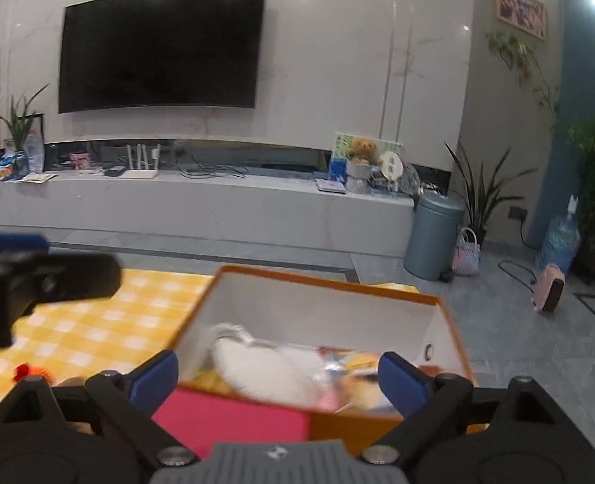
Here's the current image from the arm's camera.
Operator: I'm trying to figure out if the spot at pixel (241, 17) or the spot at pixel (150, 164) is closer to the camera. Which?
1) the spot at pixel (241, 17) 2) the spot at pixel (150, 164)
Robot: 1
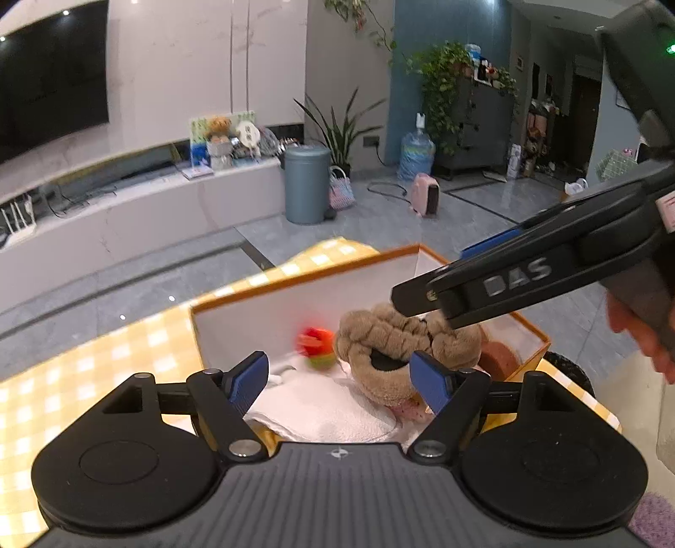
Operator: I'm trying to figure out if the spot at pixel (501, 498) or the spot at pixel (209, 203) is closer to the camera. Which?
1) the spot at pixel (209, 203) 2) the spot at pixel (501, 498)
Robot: 2
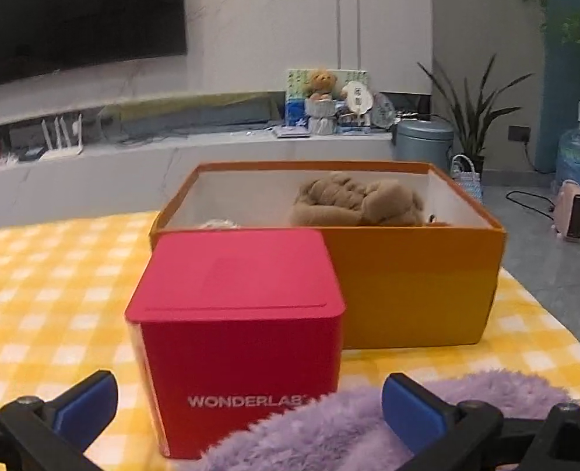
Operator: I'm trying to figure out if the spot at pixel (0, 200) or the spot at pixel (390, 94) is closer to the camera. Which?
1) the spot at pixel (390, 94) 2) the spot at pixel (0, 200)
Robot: 2
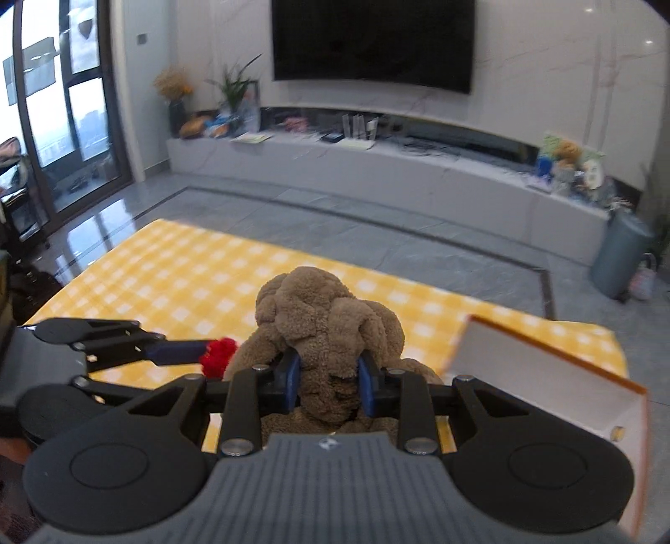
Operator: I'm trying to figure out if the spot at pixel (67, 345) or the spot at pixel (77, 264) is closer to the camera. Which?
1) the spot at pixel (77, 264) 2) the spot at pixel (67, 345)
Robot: 2
